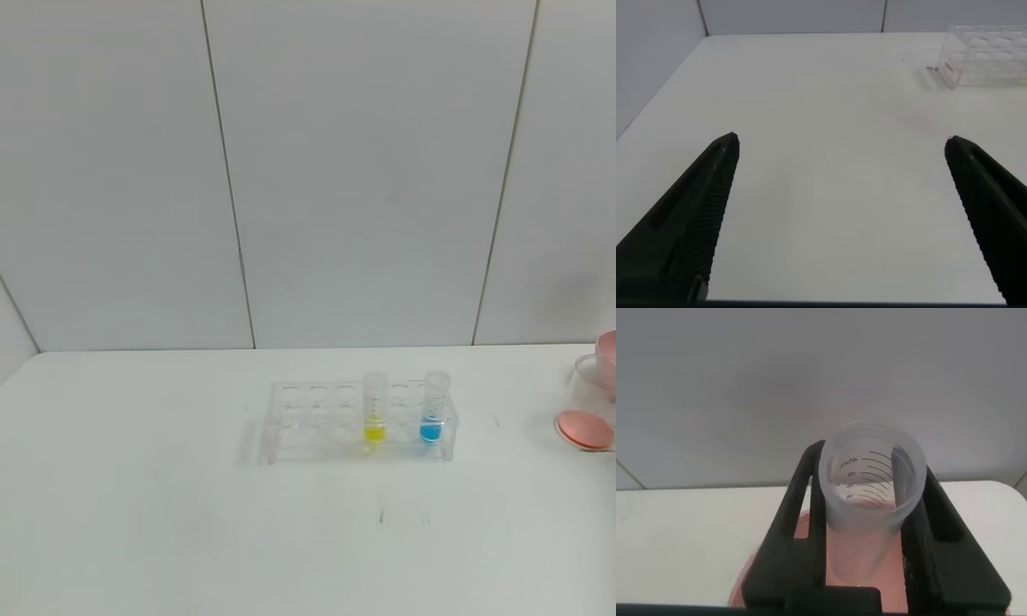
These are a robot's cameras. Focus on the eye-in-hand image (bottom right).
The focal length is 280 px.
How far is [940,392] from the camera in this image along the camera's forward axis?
0.655ft

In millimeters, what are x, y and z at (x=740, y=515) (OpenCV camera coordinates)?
(-77, 51, 271)

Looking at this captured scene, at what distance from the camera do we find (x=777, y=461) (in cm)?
26.2

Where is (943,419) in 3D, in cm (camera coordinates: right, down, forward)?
(9.9, -3.5, 21.9)

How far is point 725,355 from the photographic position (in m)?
0.181

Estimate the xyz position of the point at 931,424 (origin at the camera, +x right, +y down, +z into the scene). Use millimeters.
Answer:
(91, -31, 224)

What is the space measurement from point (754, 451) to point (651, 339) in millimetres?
110

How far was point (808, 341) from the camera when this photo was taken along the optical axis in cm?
17.1

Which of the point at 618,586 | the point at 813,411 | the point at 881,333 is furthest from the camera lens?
the point at 618,586

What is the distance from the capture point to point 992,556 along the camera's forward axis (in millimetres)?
228

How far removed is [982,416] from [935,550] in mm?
187

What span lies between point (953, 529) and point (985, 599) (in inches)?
0.86

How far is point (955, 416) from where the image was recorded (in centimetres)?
21.6

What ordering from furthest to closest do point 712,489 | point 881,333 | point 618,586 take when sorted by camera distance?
point 712,489
point 618,586
point 881,333

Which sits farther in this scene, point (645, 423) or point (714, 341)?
point (645, 423)

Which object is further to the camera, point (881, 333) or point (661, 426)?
point (661, 426)

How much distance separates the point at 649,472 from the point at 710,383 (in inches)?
5.28

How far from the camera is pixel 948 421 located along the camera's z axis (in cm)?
22.0

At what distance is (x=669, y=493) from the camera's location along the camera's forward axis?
29.2 cm

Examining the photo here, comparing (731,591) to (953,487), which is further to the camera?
(953,487)

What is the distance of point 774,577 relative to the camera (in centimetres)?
6.6

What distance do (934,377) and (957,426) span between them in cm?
5.9

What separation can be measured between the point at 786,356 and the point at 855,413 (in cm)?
6.7
